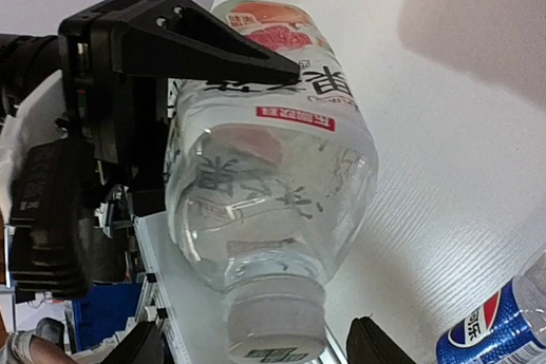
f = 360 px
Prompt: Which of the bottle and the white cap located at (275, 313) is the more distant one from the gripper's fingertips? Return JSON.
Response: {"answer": "bottle"}

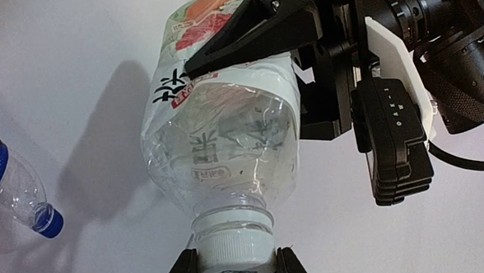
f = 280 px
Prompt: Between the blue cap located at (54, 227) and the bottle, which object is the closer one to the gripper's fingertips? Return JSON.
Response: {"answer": "bottle"}

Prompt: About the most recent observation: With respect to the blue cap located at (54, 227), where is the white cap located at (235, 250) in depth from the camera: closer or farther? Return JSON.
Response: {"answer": "closer"}

